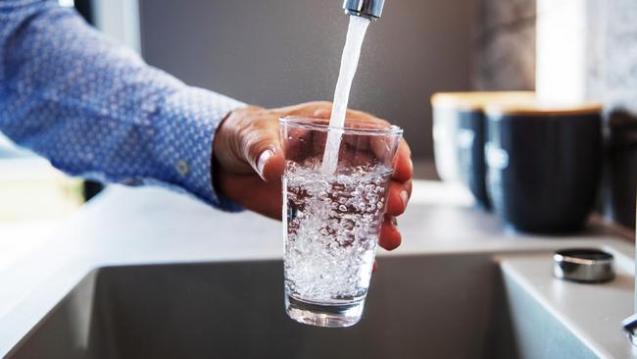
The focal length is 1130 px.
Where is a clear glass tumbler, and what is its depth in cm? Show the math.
Location: (333, 217)
Endpoints: (321, 325), (347, 121)
Span in the image = sqrt((347 - 321)^2 + (325 - 121)^2) = 206 px
Physical span ≈ 13.8 cm
Depth = focal length * physical span / span in the image = 1130 * 13.8 / 206 = 75.7 cm
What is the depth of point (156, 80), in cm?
108.0
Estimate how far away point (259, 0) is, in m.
0.89
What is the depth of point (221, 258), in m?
1.04
